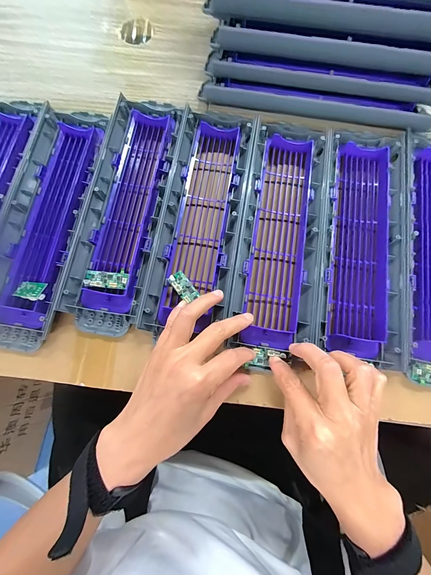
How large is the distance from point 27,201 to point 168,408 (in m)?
0.283

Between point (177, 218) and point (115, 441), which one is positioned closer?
point (115, 441)

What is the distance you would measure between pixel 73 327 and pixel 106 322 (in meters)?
0.039

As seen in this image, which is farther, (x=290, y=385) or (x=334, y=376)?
(x=290, y=385)

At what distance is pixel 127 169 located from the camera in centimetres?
32.2

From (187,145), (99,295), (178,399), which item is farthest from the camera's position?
(187,145)

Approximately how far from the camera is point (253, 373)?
0.272 meters

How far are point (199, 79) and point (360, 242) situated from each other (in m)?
0.312

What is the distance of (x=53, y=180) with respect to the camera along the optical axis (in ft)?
1.049

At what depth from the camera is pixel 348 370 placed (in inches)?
8.13

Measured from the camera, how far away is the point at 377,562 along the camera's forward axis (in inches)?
7.94

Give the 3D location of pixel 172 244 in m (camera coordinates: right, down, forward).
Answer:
(-0.047, -0.047, 0.292)

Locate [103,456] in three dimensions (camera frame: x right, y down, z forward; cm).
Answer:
(-8.7, 13.1, 20.8)

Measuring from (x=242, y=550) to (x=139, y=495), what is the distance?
0.133m

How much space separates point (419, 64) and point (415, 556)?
0.476 metres

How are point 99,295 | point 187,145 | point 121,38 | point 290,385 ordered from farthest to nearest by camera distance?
point 121,38 → point 187,145 → point 99,295 → point 290,385

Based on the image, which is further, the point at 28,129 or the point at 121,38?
the point at 121,38

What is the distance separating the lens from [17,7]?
42.9 centimetres

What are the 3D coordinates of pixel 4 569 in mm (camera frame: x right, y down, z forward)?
(-166, 221, 210)

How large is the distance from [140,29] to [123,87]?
0.112 metres

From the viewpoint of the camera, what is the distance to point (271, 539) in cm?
32.5

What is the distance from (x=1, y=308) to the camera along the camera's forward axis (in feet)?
0.911

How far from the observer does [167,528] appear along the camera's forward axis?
0.905ft
